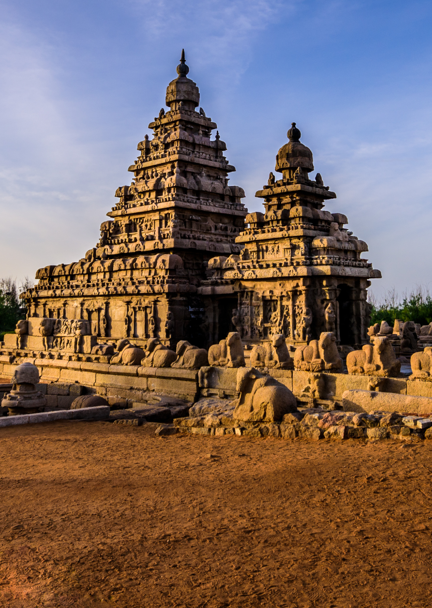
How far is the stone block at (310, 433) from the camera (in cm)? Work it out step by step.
Edge pixels: (298, 431), (323, 434)
True size ≈ 35.0 cm
Size in pixels = √((323 - 298)² + (434 - 431)²) = 25 px
Focal length ≈ 550 px
Depth = focal length · true size / size in pixels = 550 · 35.0 / 25 = 770.0 cm
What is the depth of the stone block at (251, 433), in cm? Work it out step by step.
Edge pixels: (242, 432), (260, 432)
True size ≈ 27.2 cm
Size in pixels = 260 - 242 = 18 px
Depth = focal length · true size / size in pixels = 550 · 27.2 / 18 = 831.1 cm
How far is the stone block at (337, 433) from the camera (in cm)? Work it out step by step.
Edge pixels: (323, 432), (347, 434)
True size ≈ 32.6 cm
Size in pixels = √((347 - 323)² + (434 - 432)²) = 24 px
Depth = focal length · true size / size in pixels = 550 · 32.6 / 24 = 747.1 cm
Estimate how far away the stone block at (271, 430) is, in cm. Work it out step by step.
Edge pixels: (258, 428), (280, 431)
True size ≈ 31.9 cm
Size in pixels = √((280 - 258)² + (431 - 428)²) = 22 px
Depth = focal length · true size / size in pixels = 550 · 31.9 / 22 = 797.5 cm
